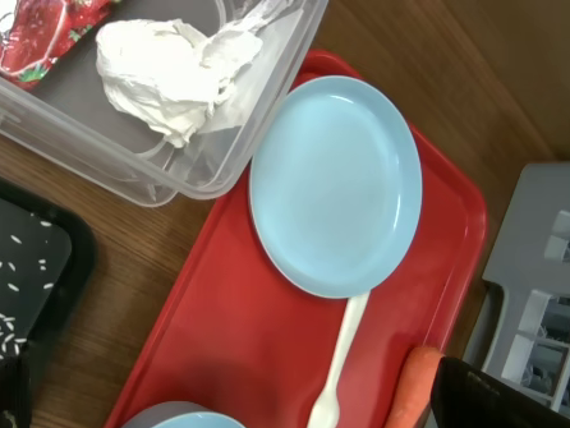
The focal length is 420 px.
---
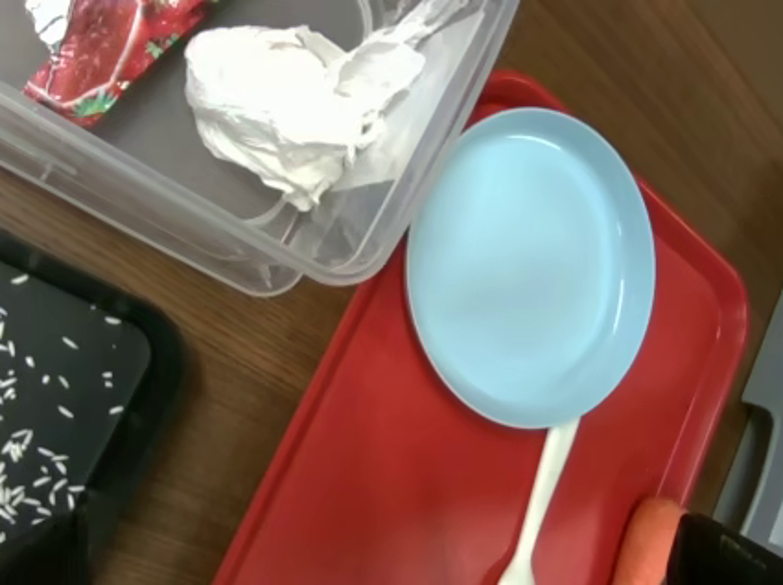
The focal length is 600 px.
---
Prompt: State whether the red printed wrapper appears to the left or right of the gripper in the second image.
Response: left

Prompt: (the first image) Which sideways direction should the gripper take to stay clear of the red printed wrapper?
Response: right

